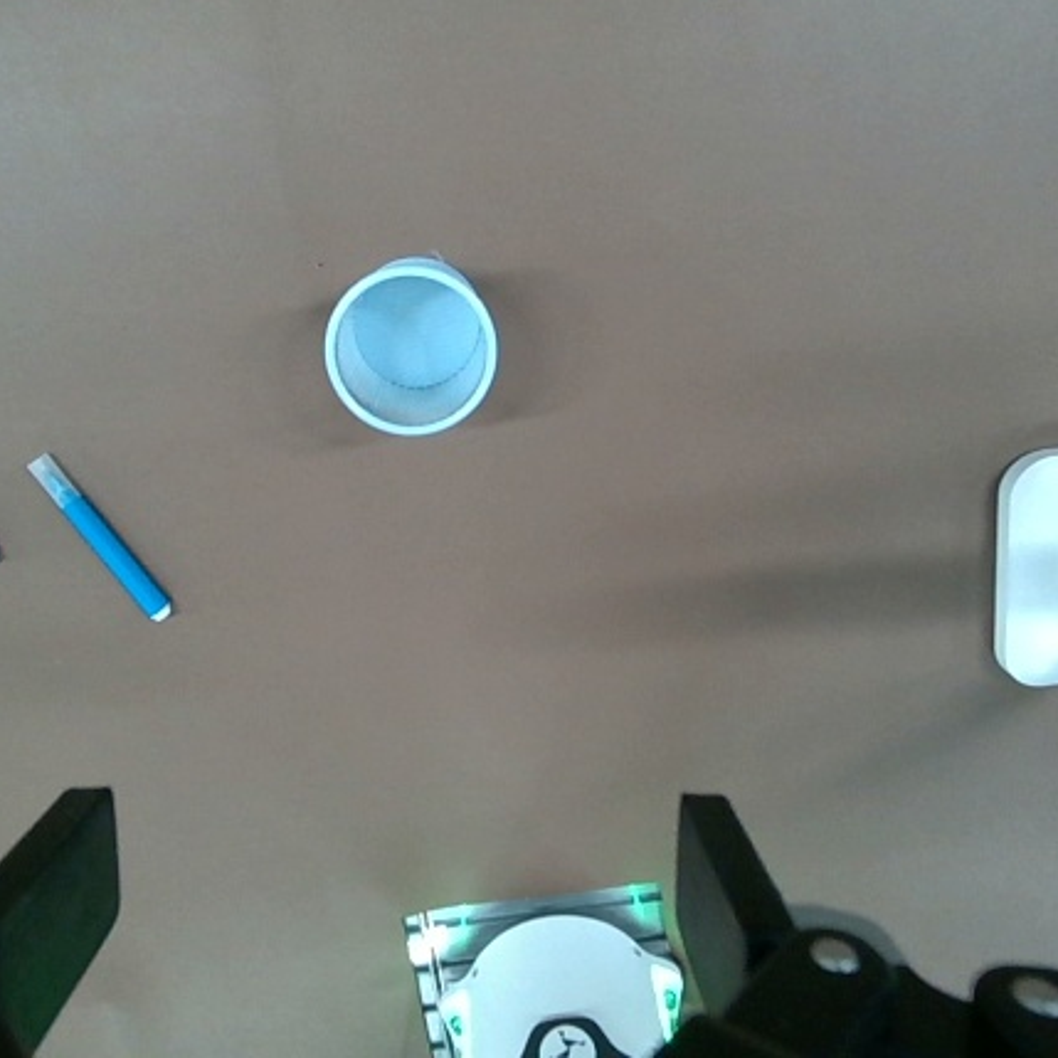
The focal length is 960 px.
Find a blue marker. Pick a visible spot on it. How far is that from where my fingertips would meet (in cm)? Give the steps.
Where the fingertips would meet: pixel (409, 817), depth: about 16.4 cm
Blue marker: pixel (85, 516), depth: about 61.8 cm
Ahead = object depth - fingertip depth = 61.8 - 16.4 = 45.4 cm
Right of the fingertips: about -24.0 cm
Down from the fingertips: about -2.9 cm
Distance = sqrt(ahead^2 + right^2 + down^2) = sqrt(45.4^2 + (-24.0)^2 + (-2.9)^2) = 51.4 cm
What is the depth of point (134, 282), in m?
0.582
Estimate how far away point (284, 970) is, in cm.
73.9
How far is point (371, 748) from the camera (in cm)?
68.2
